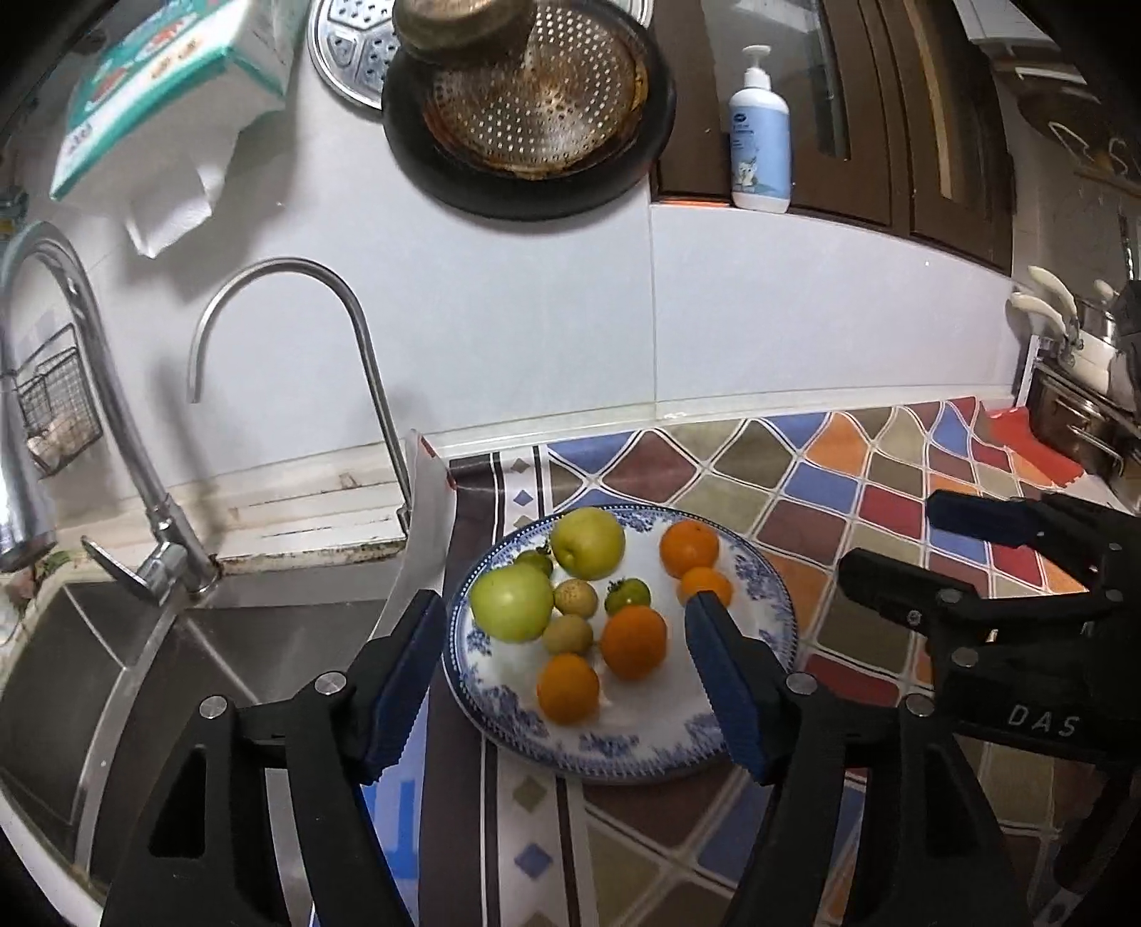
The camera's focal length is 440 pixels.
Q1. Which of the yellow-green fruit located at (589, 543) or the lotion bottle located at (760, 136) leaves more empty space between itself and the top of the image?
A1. The yellow-green fruit.

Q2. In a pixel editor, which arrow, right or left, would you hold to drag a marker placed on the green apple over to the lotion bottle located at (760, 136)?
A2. Right.

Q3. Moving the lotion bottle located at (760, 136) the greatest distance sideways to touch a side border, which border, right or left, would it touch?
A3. Left.

